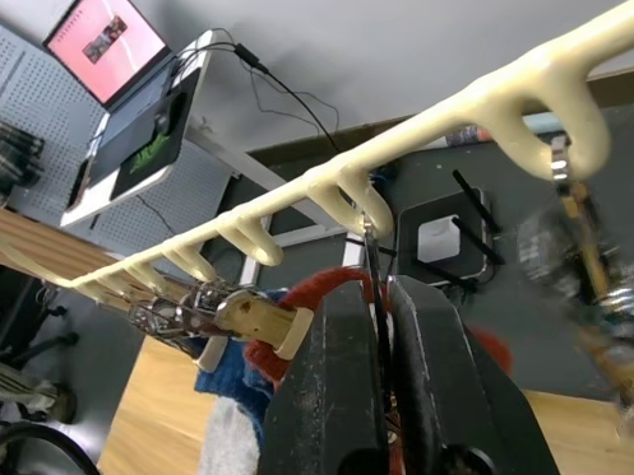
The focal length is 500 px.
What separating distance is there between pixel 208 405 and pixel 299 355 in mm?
491

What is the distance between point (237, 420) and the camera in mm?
466

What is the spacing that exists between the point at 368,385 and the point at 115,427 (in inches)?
26.64

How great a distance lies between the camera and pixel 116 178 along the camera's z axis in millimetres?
1184

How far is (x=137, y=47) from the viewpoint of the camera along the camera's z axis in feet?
4.05

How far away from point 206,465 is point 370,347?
0.47m

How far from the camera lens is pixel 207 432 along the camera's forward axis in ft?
1.63

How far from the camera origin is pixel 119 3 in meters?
1.17

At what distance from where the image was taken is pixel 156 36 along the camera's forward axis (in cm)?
118.9

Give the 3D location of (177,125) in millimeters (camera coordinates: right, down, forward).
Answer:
(-288, -233, 1042)

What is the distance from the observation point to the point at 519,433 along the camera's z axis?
2.44 inches

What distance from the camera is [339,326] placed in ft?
0.25

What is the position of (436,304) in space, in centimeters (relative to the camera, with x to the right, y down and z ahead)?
(2.0, 1.1, 8.3)

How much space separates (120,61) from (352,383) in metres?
1.41

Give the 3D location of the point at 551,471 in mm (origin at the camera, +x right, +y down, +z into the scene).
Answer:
(29, 29, 59)

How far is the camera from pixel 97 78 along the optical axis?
136.2 cm
